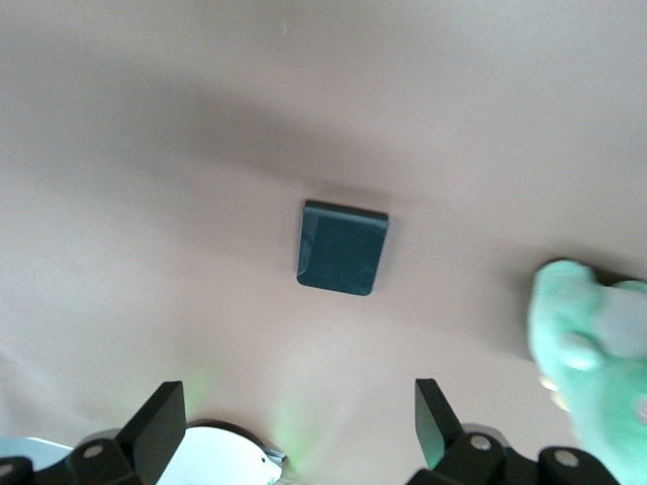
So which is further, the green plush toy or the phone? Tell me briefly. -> I think the phone.
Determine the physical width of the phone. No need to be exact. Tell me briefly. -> 0.07 m, roughly.
